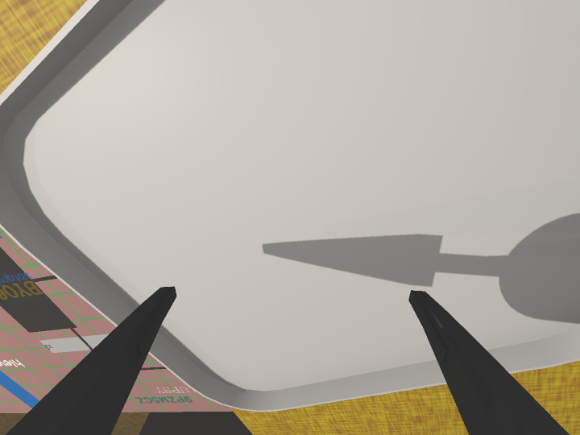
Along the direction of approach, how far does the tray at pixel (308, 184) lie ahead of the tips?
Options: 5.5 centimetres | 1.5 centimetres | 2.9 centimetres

2.9 centimetres

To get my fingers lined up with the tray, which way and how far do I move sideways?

right: 0.7 centimetres

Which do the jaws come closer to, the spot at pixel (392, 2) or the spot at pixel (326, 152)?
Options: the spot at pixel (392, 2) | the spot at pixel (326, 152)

the spot at pixel (326, 152)

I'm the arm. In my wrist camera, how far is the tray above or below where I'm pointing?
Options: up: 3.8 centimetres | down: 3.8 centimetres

up: 3.8 centimetres

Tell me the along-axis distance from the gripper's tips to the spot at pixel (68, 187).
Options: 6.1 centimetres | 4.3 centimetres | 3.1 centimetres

4.3 centimetres

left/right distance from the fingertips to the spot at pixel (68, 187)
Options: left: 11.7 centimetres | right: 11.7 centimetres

left: 11.7 centimetres

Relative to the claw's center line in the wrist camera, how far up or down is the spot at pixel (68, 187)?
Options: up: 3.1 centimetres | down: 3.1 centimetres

up: 3.1 centimetres

